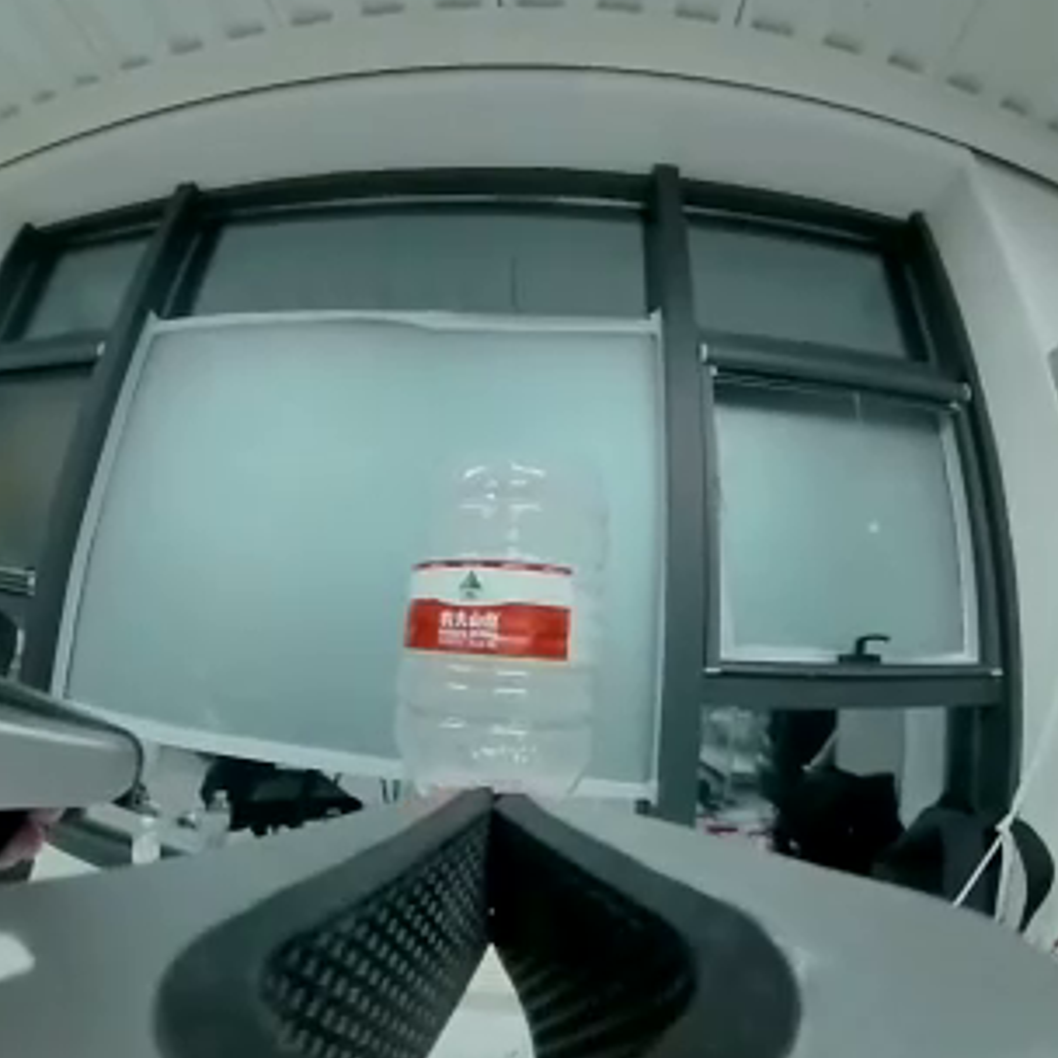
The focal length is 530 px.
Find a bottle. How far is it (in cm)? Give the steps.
Pixel: (506, 589)
Edges: (405, 622), (597, 634)
Size in pixels = √((597 - 405)² + (634 - 622)²) = 192 px
Physical size ≈ 20.8 cm
Distance from the camera = focal length × physical size / size in pixels = 530 × 20.8 / 192 = 57.4 cm
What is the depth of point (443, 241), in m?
1.524
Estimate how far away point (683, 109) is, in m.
1.190
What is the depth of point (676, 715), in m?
1.042
